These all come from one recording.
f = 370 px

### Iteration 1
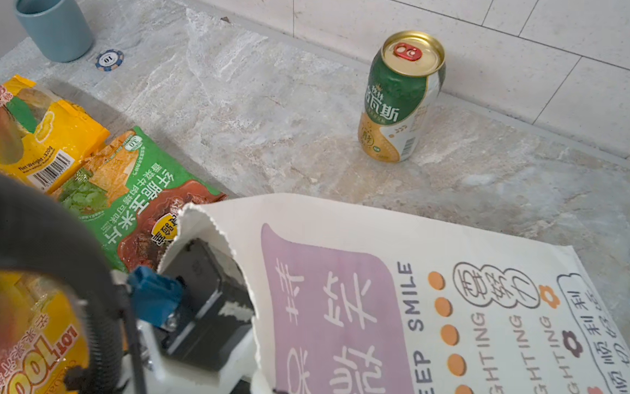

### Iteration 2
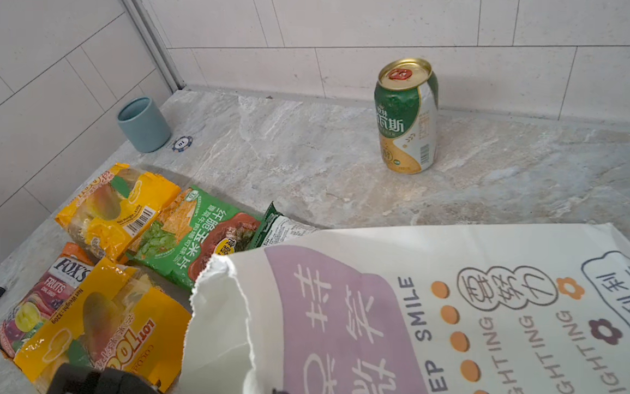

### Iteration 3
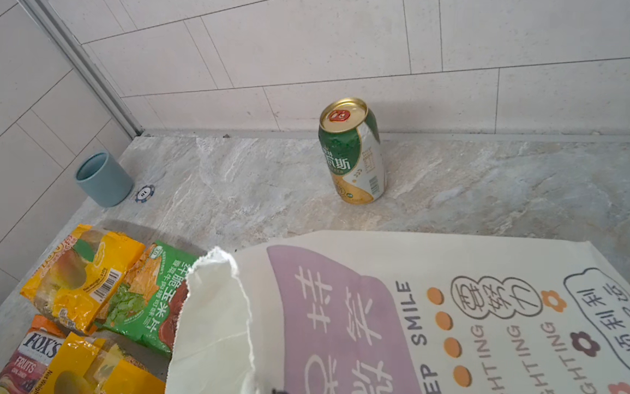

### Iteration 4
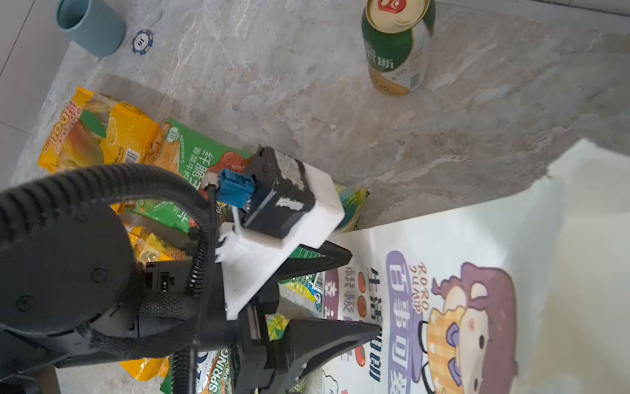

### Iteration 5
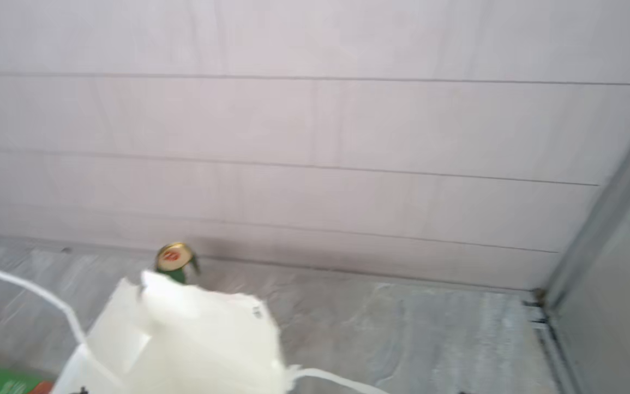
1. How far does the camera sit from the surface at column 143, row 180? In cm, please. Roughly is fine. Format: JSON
{"estimate_cm": 62}
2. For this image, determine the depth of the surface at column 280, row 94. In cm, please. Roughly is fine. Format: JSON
{"estimate_cm": 52}
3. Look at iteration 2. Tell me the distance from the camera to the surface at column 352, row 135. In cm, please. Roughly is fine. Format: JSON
{"estimate_cm": 55}
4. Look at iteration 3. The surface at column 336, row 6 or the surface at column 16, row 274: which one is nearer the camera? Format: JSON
{"estimate": "surface at column 336, row 6"}
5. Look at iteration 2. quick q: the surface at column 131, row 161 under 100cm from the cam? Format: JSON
{"estimate": true}
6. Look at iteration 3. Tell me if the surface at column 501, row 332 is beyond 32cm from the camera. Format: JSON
{"estimate": false}
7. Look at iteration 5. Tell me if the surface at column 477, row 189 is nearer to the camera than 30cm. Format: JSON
{"estimate": false}
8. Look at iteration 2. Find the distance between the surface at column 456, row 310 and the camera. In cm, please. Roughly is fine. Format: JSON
{"estimate_cm": 18}
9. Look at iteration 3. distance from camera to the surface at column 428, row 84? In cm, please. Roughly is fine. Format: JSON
{"estimate_cm": 50}
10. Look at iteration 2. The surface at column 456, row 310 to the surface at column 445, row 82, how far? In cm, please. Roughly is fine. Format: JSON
{"estimate_cm": 42}
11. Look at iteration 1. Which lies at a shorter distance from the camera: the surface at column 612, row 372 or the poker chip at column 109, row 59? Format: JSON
{"estimate": "surface at column 612, row 372"}
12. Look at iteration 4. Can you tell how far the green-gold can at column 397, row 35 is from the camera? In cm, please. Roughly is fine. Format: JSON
{"estimate_cm": 34}
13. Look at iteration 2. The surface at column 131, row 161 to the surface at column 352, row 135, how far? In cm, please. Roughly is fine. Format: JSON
{"estimate_cm": 42}
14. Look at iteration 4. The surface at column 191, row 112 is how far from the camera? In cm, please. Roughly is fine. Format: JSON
{"estimate_cm": 52}
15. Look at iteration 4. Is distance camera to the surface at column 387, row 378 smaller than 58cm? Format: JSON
{"estimate": true}
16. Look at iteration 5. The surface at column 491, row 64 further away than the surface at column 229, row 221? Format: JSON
{"estimate": false}
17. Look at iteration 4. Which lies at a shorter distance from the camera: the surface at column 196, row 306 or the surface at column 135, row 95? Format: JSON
{"estimate": "surface at column 196, row 306"}
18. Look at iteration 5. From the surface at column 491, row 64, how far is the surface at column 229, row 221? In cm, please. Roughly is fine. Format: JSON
{"estimate_cm": 45}
